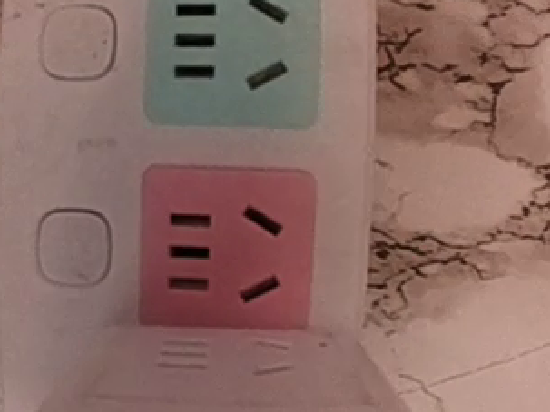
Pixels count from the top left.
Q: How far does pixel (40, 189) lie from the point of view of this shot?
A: about 122 millimetres
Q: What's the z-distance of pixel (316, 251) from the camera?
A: about 128 millimetres
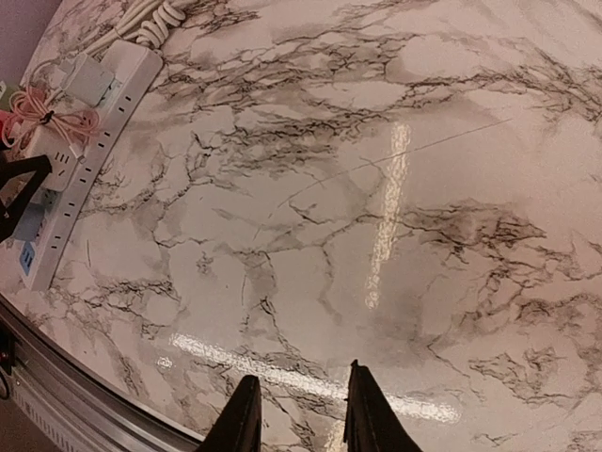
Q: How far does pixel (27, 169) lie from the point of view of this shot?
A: about 216 millimetres
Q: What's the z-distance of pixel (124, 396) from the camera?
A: about 255 millimetres
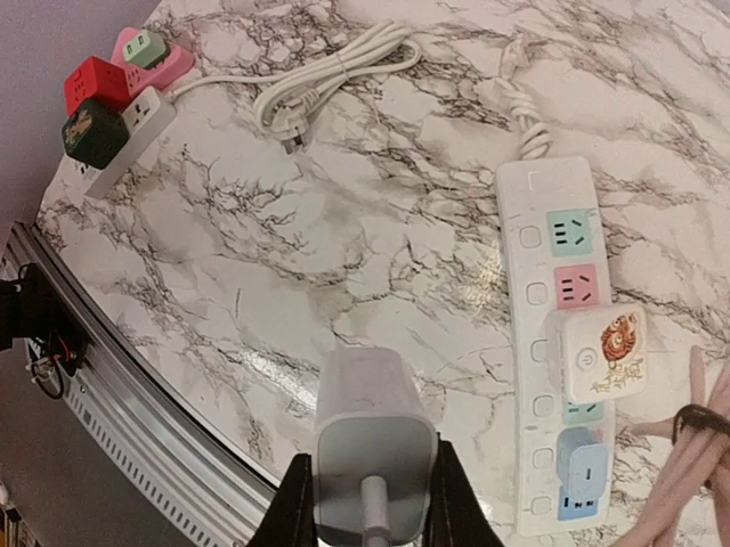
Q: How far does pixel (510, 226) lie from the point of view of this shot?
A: about 275 millimetres
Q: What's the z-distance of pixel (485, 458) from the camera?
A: about 289 millimetres
